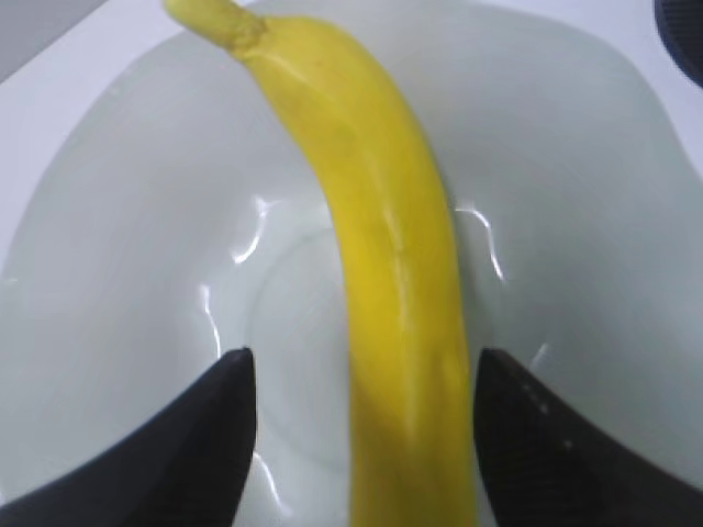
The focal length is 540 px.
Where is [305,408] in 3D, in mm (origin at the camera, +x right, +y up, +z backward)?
(-17, -62, -202)

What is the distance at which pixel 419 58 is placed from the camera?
0.16 meters

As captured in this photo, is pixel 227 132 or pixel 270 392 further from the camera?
pixel 270 392

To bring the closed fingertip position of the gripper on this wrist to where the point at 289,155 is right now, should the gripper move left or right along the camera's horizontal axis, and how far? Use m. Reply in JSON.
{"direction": "left", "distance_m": 0.024}

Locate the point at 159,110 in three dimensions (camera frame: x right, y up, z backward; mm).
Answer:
(-60, 42, -170)

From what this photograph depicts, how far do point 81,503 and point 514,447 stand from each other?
0.07 m

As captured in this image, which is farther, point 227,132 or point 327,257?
point 327,257

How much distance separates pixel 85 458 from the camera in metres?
0.18

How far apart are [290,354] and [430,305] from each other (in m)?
0.07

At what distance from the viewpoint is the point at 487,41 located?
0.498 feet

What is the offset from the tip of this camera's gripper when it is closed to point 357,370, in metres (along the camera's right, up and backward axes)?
(-0.001, -0.003, -0.044)

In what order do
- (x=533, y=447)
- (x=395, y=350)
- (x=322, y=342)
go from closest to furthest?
(x=533, y=447)
(x=395, y=350)
(x=322, y=342)

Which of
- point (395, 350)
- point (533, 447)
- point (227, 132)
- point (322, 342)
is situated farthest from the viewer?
point (322, 342)

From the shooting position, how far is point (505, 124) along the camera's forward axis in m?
0.16

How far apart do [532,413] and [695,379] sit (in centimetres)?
7.2

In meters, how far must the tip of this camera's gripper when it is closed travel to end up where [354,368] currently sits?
0.05

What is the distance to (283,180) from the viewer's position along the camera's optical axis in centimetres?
19.8

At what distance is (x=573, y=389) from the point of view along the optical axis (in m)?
0.17

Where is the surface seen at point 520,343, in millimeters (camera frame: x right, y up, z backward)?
(57, -34, -185)

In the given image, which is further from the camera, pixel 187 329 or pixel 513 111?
pixel 187 329

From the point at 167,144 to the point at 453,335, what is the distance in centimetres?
10.9

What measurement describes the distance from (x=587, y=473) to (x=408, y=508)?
8.5 cm

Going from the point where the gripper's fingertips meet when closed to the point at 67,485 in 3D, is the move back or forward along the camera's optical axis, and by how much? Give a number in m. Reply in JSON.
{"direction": "back", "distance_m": 0.051}

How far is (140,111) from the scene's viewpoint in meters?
0.17

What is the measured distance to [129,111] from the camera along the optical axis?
0.17 m

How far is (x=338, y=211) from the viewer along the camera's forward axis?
0.17 meters

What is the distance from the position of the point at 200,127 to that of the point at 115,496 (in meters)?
0.13
